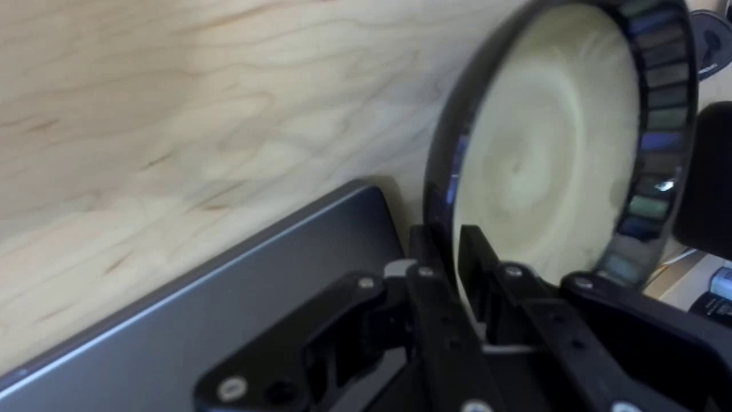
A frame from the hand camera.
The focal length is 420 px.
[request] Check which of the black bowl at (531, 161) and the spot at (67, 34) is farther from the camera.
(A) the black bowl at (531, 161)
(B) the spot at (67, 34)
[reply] A
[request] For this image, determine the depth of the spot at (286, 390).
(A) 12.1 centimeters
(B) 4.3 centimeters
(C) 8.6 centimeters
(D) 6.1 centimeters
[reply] C
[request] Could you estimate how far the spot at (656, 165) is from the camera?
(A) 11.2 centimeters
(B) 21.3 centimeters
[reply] B
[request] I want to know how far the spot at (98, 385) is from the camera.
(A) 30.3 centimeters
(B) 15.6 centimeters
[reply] B
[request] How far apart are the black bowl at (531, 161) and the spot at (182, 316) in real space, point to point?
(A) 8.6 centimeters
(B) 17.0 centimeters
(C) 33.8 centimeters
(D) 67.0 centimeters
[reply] B
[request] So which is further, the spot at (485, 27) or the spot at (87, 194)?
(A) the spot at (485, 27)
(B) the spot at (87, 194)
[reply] A
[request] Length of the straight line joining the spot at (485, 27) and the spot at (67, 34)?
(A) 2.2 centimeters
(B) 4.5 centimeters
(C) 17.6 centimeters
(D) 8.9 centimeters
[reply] C
